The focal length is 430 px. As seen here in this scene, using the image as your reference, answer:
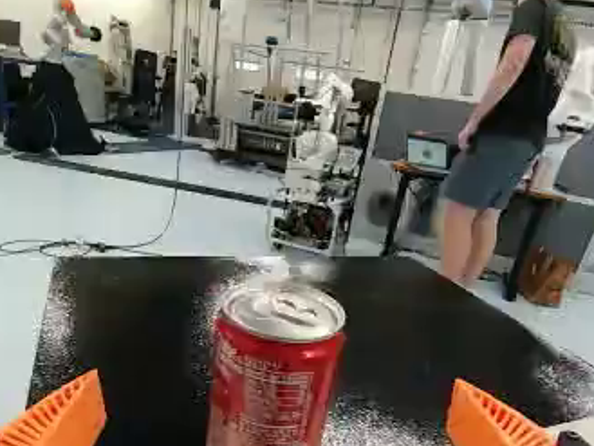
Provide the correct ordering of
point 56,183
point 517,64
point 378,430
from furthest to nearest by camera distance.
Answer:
point 56,183
point 517,64
point 378,430

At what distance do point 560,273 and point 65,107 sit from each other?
5.28 m

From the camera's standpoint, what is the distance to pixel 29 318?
1.75m

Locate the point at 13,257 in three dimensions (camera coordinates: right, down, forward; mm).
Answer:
(-1569, 196, 2343)

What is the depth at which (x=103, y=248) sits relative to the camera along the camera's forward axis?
104.51 inches

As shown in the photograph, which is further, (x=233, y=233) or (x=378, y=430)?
(x=233, y=233)

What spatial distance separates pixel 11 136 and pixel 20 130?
0.498 ft

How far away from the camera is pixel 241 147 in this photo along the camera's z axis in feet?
21.29

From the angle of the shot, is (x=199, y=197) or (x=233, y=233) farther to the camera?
(x=199, y=197)

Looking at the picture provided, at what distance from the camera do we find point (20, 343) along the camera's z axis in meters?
1.57

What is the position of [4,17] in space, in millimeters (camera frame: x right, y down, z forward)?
(-4038, -2799, 6329)

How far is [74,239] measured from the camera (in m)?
2.73

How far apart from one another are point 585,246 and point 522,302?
0.77 m

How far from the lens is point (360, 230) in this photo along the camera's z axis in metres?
3.85

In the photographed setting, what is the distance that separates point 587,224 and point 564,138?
3.118 ft

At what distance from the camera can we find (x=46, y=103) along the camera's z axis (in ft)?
16.67

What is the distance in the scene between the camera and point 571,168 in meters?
3.25

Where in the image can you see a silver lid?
[284, 313]
